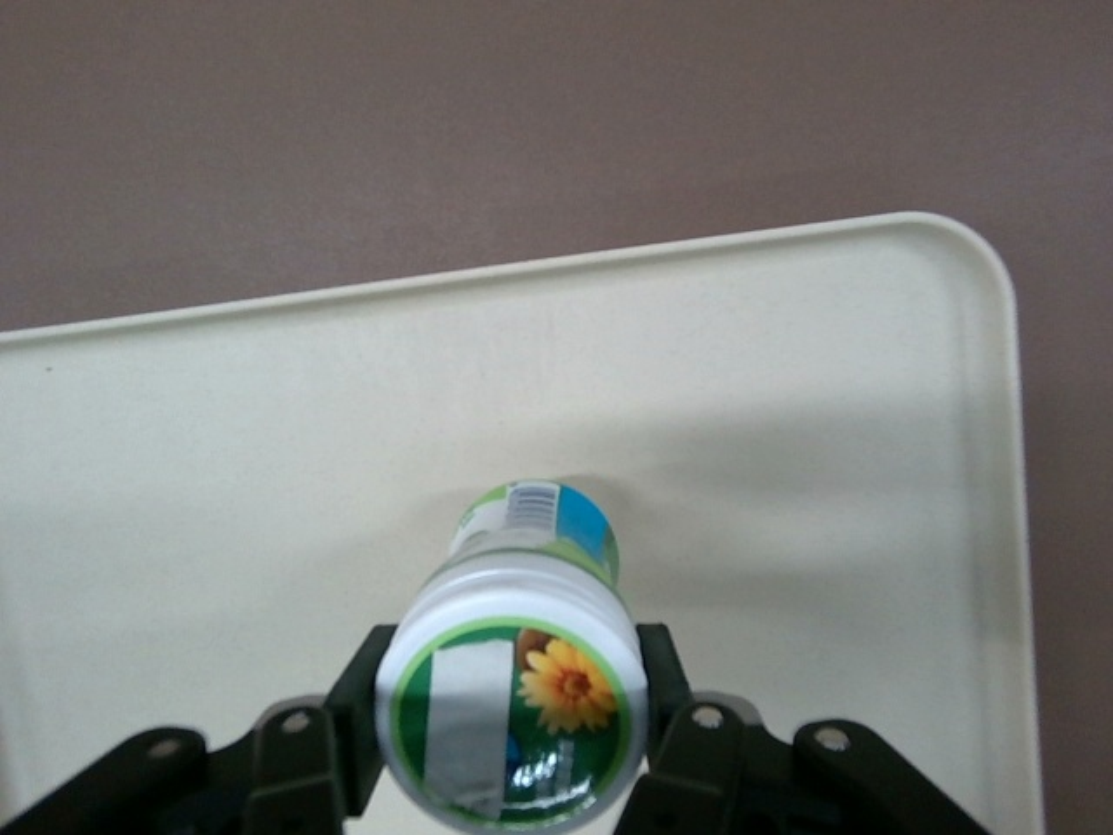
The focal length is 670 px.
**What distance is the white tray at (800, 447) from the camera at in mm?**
Approximately 231 millimetres.

